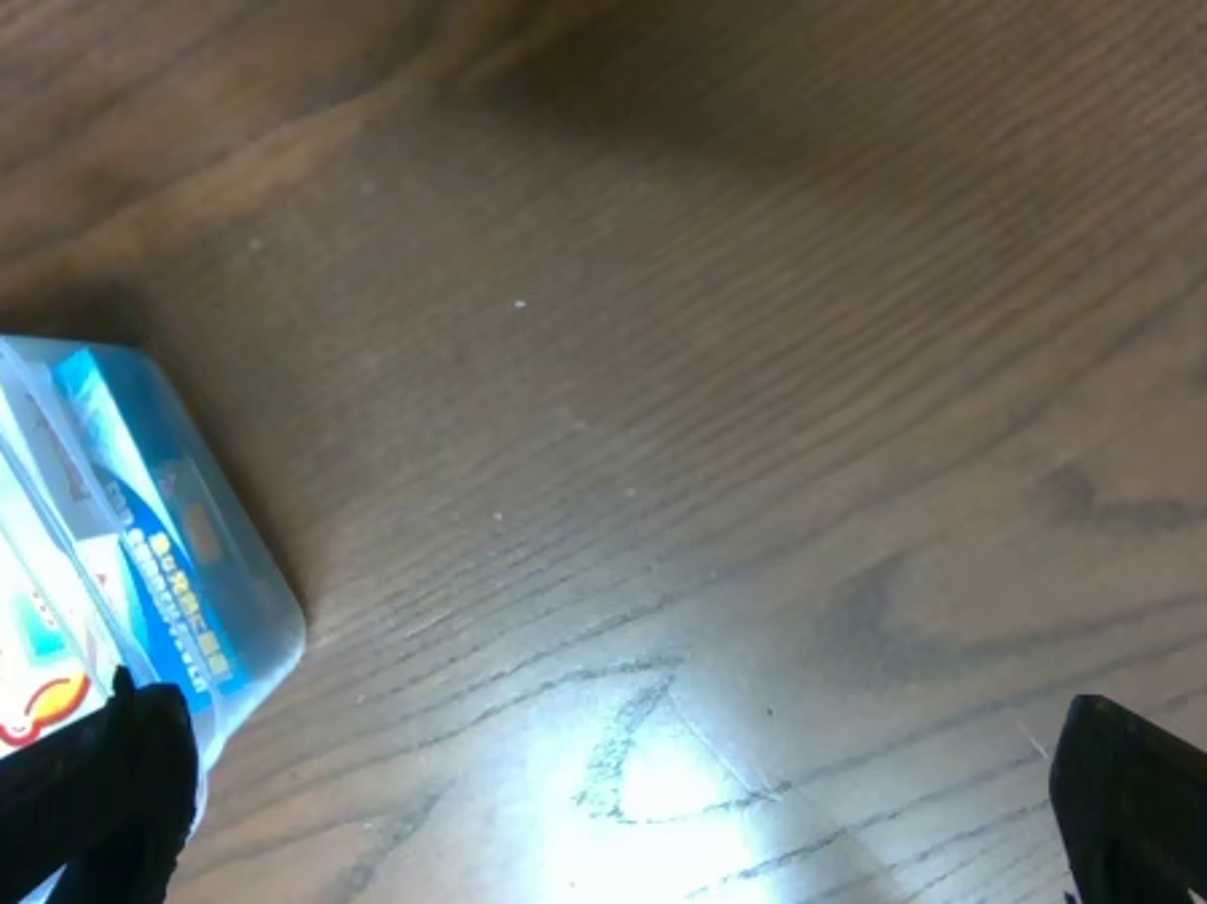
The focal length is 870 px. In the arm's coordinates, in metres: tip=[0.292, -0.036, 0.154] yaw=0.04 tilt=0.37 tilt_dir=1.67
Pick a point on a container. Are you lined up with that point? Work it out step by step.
Container: at (6, 438)
Spot straight below the gripper: (638, 526)
Error right in the picture: about -0.130 m
Error up in the picture: about 0.030 m
Picture right, in the arm's axes = (cos(yaw), sin(yaw)) = (cos(0.04), sin(0.04)) = (0.999, 0.040)
Picture up, in the arm's axes = (-sin(yaw), cos(yaw)) = (-0.040, 0.999)
Move = error right * picture right + error up * picture up = -0.130 * (0.999, 0.040) + 0.030 * (-0.040, 0.999) = (-0.131, 0.025) m
Target = tip + move = (0.292, -0.036) + (-0.131, 0.025) = (0.161, -0.011) m
Length of the move = sqrt((-0.131)^2 + 0.025^2) = 0.133 m
Lined up (within 0.02 m)? 0.133 >= 0.02, so no
